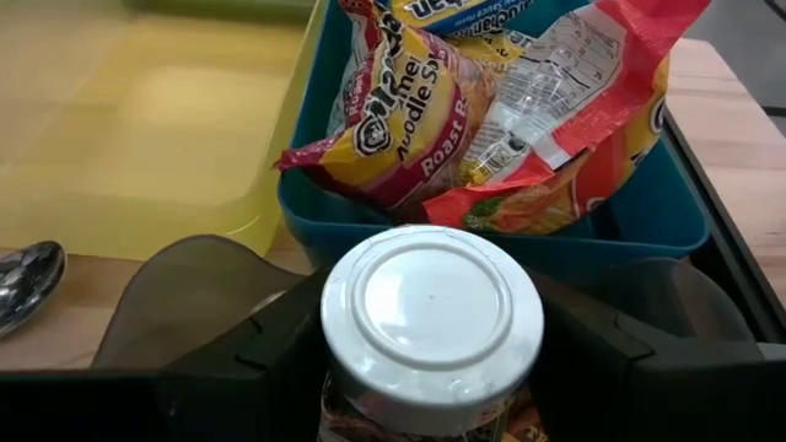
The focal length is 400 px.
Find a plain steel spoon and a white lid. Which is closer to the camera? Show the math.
Plain steel spoon: at (33, 265), depth ~ 18.3 cm
White lid: at (432, 308), depth ~ 7.7 cm
Compare the depths: 7.7 < 18.3
Closer to the camera: white lid
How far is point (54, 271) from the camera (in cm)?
18.5
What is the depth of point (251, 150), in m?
0.27
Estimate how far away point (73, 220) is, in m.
0.23
